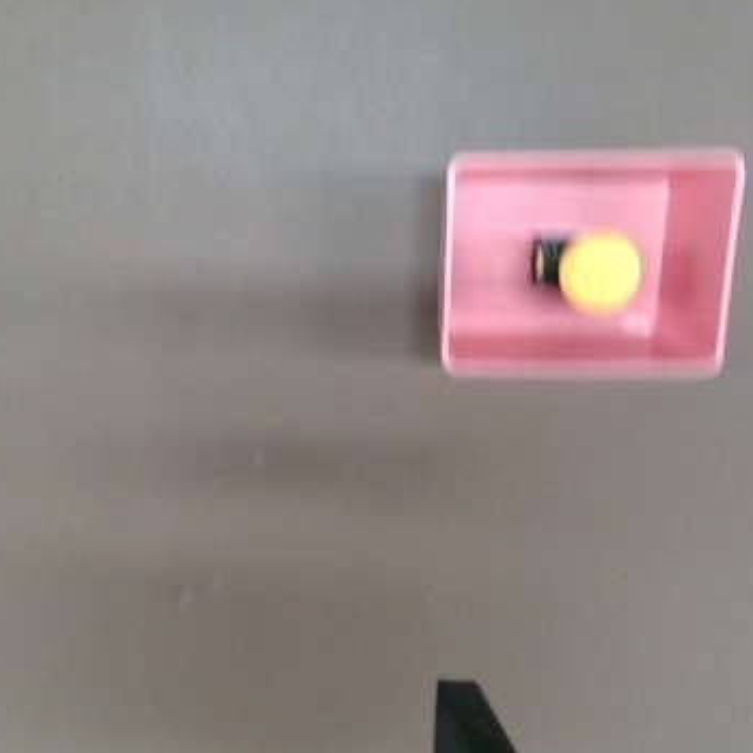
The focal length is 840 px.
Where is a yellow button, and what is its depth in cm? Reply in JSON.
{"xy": [600, 264], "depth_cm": 40.9}
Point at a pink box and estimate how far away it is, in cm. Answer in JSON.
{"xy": [672, 199], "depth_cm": 47.2}
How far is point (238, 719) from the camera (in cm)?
58.1
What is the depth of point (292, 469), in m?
0.535
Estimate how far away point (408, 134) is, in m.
0.483
